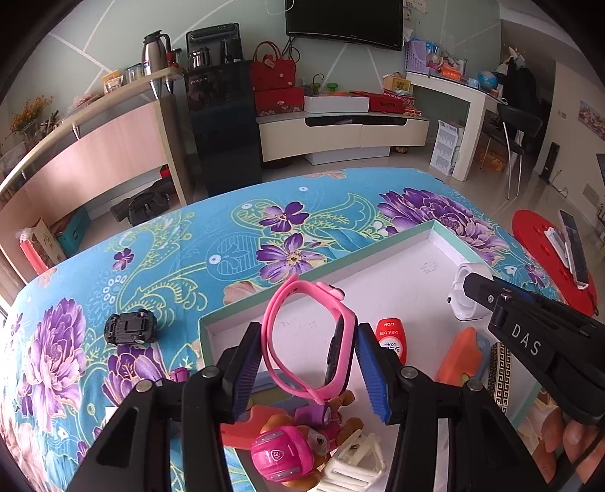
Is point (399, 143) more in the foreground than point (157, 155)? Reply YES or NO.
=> NO
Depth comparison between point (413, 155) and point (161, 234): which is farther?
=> point (413, 155)
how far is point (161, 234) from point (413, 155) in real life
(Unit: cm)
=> 191.2
